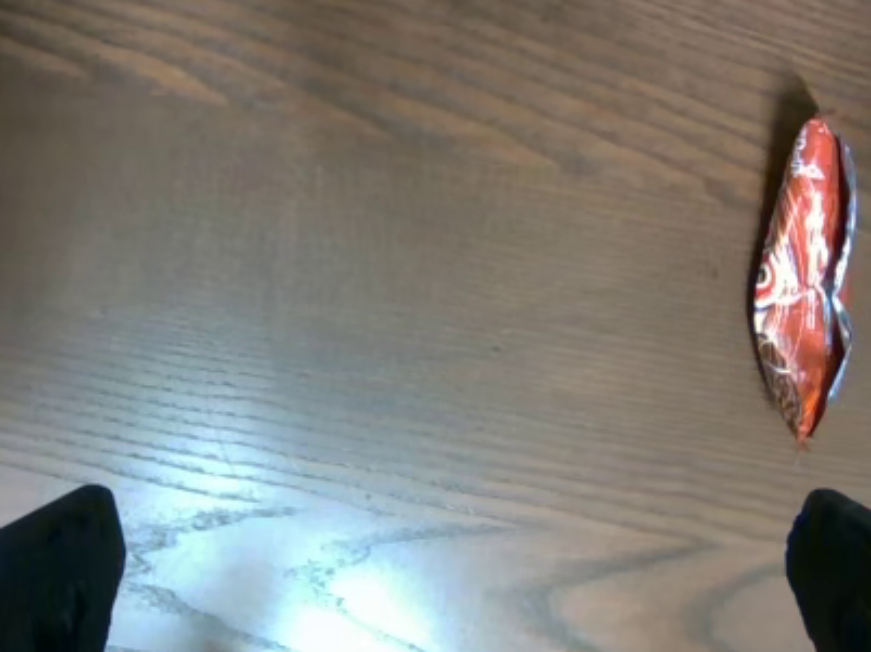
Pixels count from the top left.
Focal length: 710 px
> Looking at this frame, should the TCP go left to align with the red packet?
no
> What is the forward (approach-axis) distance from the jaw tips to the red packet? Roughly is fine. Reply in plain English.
Still 26 cm.
